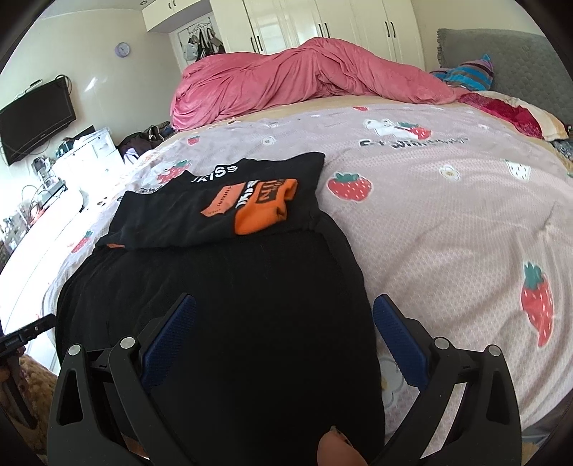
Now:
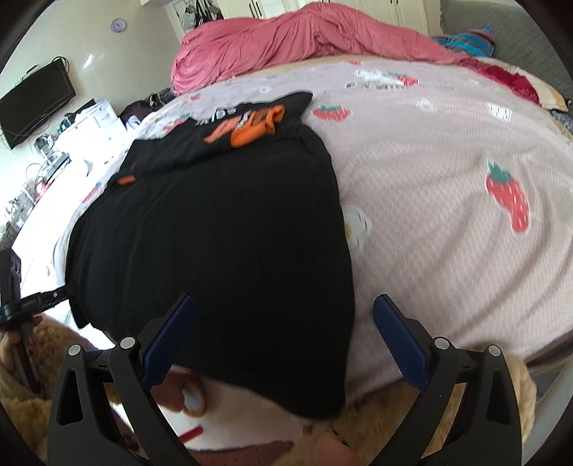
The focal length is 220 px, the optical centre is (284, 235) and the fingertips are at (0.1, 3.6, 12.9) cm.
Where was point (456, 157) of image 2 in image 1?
[495, 262]
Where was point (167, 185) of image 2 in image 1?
[162, 279]
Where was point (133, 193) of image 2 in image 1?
[124, 274]
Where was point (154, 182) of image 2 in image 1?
[146, 265]
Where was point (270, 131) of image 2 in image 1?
[282, 217]
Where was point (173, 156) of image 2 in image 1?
[167, 231]
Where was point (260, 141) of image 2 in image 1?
[270, 230]
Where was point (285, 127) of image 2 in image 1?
[300, 214]
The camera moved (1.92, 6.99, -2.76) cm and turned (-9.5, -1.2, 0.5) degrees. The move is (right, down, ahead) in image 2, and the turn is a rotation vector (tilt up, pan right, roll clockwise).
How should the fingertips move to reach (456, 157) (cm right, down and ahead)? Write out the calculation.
Match in image 1: (495, 262)
Lens distortion: too large to triangulate
Depth ≈ 14.1 cm
Right of the camera ≈ 15.2 cm
Down from the camera ≈ -6.9 cm
From the fingertips = (right, down, depth) - fingertips = (15.2, -6.9, 14.1) - (0.1, 3.6, 12.9) = (15.1, -10.5, 1.2) cm
Between the fingers? no
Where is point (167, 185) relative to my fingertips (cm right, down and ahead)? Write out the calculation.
Match in image 1: (162, 279)
Lens distortion: too large to triangulate
Depth ≈ 23.2 cm
Right of the camera ≈ -14.1 cm
Down from the camera ≈ -6.0 cm
From the fingertips = (right, down, depth) - fingertips = (-14.1, -6.0, 23.2) - (0.1, 3.6, 12.9) = (-14.2, -9.6, 10.3) cm
Between the fingers? no
